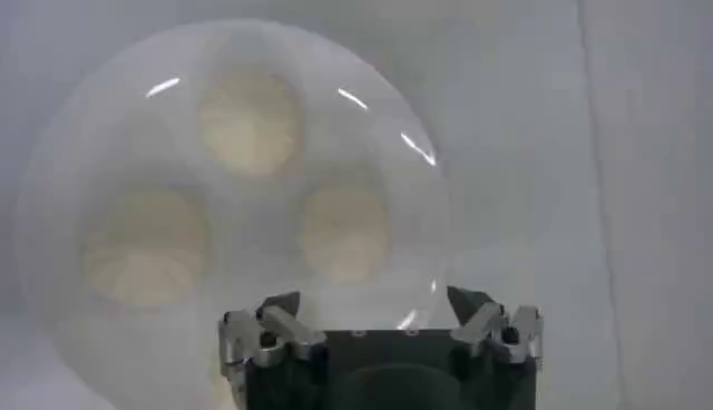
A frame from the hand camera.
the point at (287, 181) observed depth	304mm
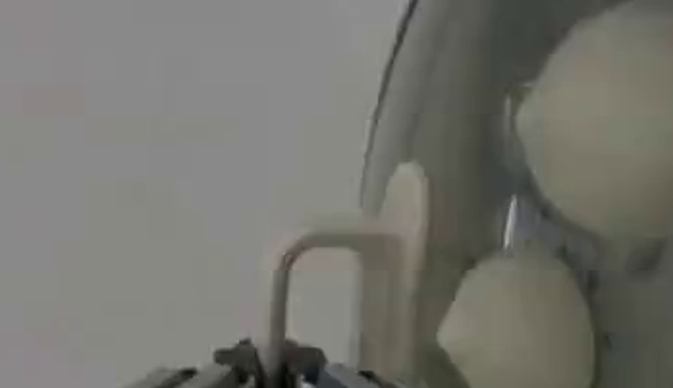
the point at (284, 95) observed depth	491mm
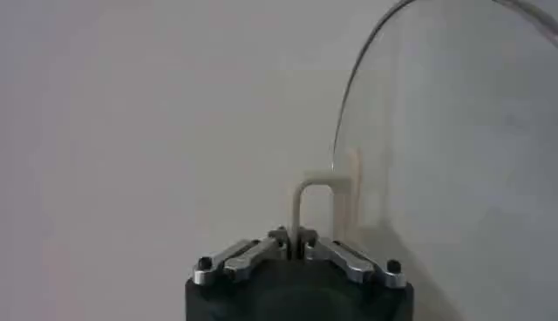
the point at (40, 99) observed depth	477mm
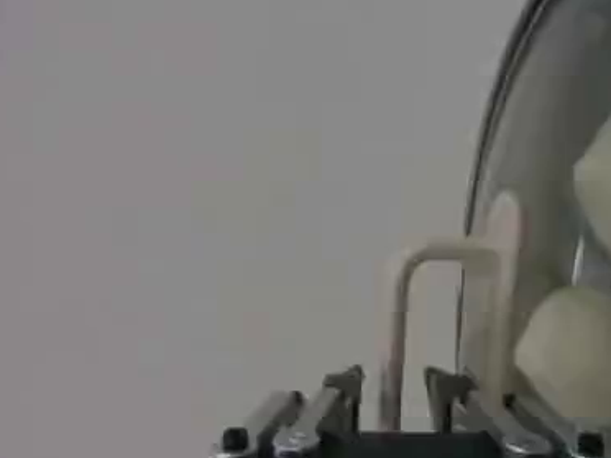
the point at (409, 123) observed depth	499mm
